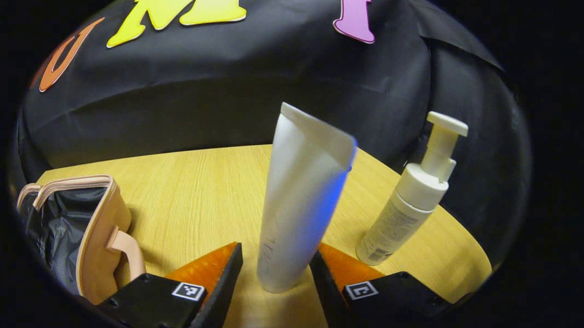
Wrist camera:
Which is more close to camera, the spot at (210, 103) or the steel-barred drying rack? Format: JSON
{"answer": null}
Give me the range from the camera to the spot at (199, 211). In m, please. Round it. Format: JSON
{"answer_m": 0.19}
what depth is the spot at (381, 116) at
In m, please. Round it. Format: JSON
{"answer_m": 0.48}
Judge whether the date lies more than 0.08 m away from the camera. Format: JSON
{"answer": null}
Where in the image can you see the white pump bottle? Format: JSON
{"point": [406, 207]}
